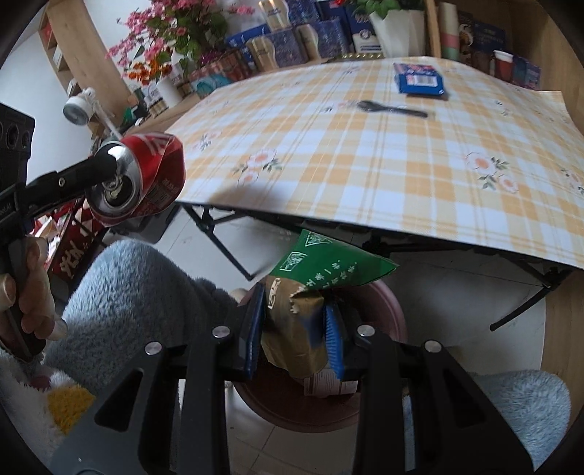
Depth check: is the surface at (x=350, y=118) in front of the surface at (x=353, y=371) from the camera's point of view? no
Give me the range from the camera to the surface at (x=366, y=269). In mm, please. 108 mm
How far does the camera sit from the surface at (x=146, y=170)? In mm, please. 122 mm
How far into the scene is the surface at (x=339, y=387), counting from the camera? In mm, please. 370 mm
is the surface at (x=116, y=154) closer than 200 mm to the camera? yes
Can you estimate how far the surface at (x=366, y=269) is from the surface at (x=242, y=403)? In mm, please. 656 mm
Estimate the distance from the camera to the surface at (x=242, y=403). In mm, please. 514 mm
